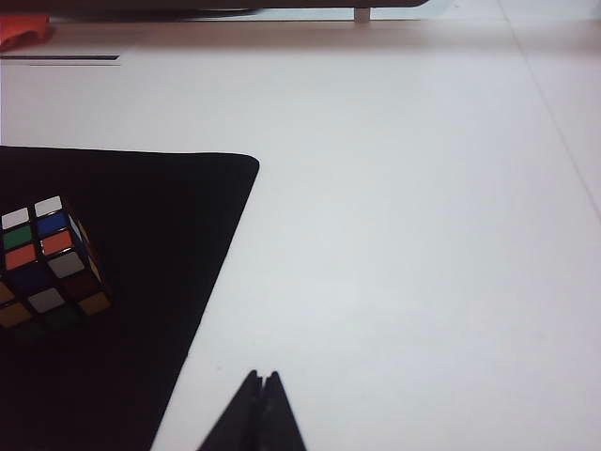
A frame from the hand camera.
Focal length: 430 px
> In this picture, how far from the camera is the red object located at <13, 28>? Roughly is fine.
63 cm.
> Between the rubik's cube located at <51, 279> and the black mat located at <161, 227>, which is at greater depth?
The black mat.
